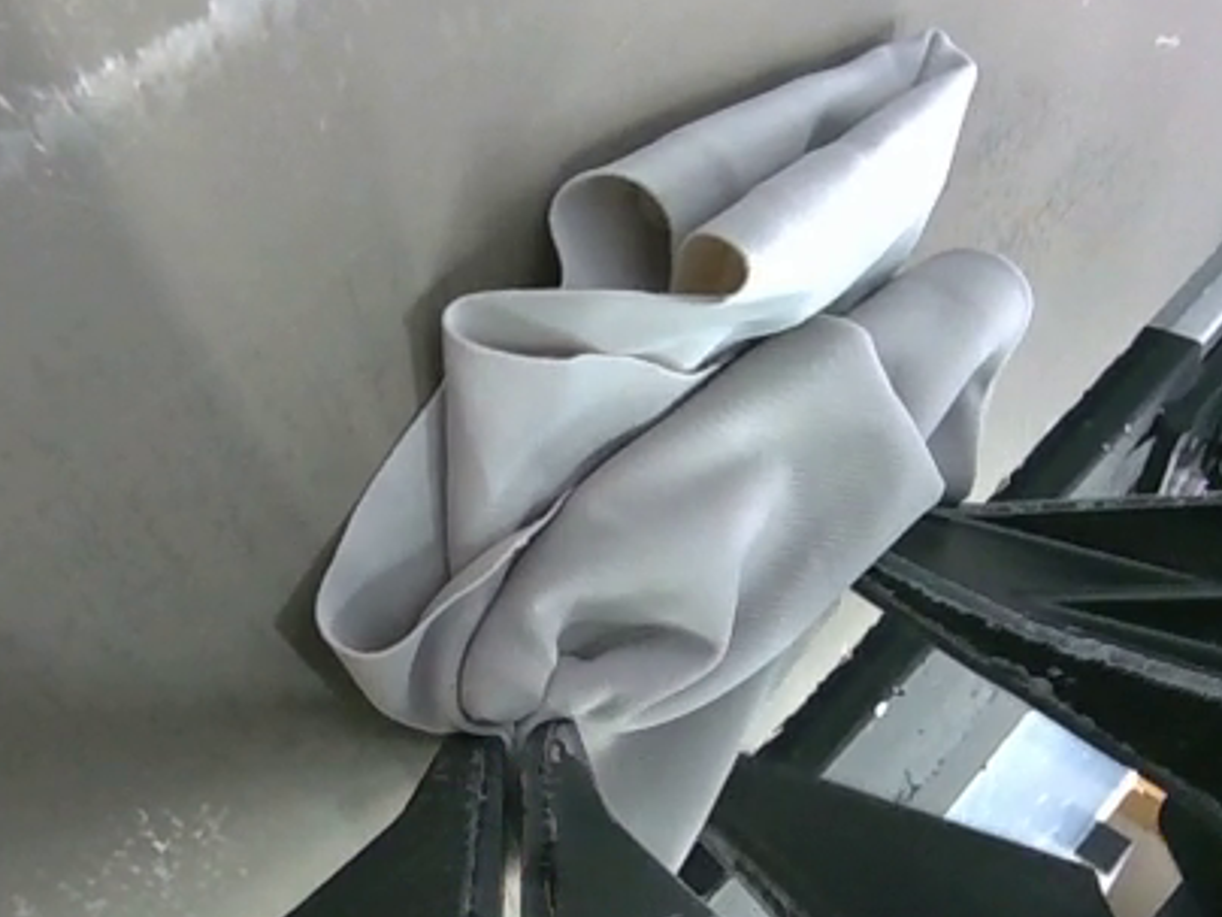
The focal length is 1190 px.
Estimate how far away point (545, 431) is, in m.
0.12
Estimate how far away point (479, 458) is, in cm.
11.8
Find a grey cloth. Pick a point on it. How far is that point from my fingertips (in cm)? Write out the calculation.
Where the fingertips would meet: at (513, 747), depth ≈ 14.9 cm
Grey cloth: at (666, 449), depth ≈ 12.8 cm
Ahead = object depth − fingertip depth = 12.8 − 14.9 = -2.1 cm
Right of the fingertips ≈ 1.6 cm
Down from the fingertips ≈ -3.5 cm
Distance = √(ahead² + right² + down²) = √((-2.1)² + 1.6² + (-3.5)²) = 4.4 cm
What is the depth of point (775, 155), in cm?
12.5
